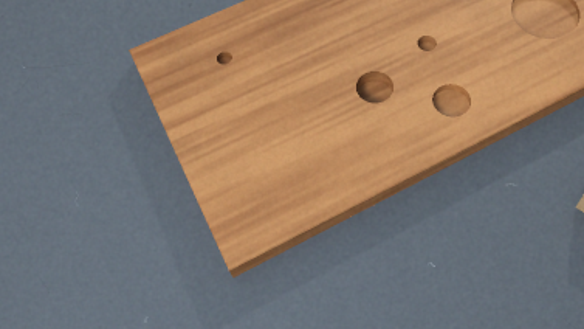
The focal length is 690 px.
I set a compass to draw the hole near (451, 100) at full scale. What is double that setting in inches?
0.6in.
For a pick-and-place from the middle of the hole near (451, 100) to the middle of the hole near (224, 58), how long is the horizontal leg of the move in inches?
4.1in.
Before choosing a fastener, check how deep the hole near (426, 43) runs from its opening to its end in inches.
0.2in.
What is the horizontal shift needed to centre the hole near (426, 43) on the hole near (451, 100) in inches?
1.2in.
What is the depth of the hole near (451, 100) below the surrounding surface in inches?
0.2in.
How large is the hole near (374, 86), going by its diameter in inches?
0.6in.
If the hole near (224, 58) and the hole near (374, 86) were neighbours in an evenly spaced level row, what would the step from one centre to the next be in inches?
2.7in.
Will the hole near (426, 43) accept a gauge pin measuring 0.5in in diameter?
No.
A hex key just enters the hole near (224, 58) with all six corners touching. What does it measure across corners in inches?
0.3in.
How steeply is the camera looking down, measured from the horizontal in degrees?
63 deg.
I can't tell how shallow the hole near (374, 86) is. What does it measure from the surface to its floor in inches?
0.3in.
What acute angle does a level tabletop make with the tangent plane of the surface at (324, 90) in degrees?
0 deg.
